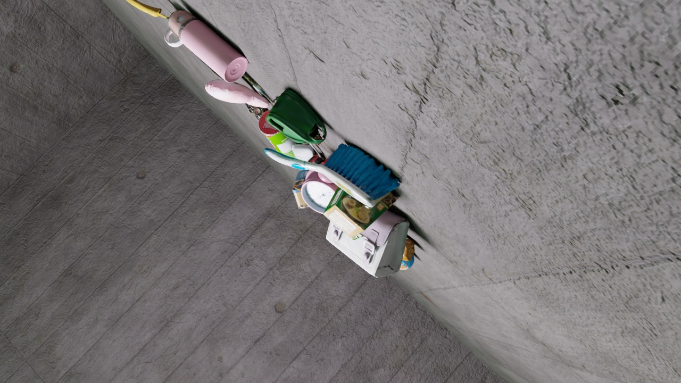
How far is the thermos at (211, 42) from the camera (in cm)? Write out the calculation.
Edge pixels: (167, 21), (245, 72)
Actual size across the view ≈ 20.2 cm
Size in the image = sqrt((245 - 167)^2 + (72 - 21)^2) = 93 px
Focal length ≈ 490 px
Depth = focal length * actual size / size in the image = 490 * 20.2 / 93 = 106.4 cm
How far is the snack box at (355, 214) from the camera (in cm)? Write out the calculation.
Edge pixels: (346, 233), (391, 192)
Actual size across the view ≈ 12.5 cm
Size in the image = sqrt((391 - 346)^2 + (233 - 192)^2) = 61 px
Depth = focal length * actual size / size in the image = 490 * 12.5 / 61 = 100.4 cm
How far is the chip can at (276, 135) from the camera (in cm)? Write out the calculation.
Edge pixels: (260, 115), (294, 157)
Actual size across the view ≈ 15.0 cm
Size in the image = sqrt((294 - 260)^2 + (157 - 115)^2) = 54 px
Depth = focal length * actual size / size in the image = 490 * 15.0 / 54 = 136.1 cm
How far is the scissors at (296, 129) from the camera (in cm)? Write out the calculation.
Edge pixels: (269, 111), (324, 156)
Actual size across the view ≈ 17.4 cm
Size in the image = sqrt((324 - 269)^2 + (156 - 111)^2) = 71 px
Depth = focal length * actual size / size in the image = 490 * 17.4 / 71 = 120.1 cm
